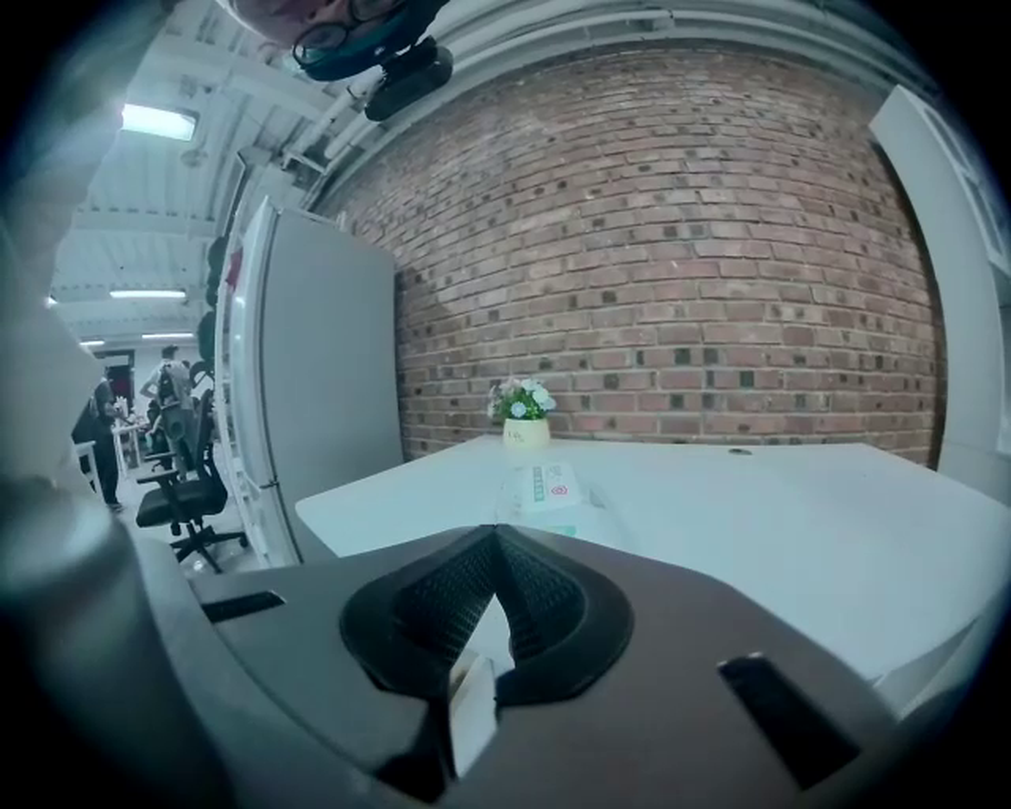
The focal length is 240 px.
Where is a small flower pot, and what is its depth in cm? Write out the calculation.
Pixel: (522, 433)
Endpoints: (503, 433), (548, 433)
Size in pixels = 548 - 503 = 45 px
Actual size ~ 11.8 cm
Distance = focal length * actual size / size in pixels = 240 * 11.8 / 45 = 62.9 cm
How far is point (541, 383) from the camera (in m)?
0.703
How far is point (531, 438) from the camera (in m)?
0.590
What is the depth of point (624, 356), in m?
0.592
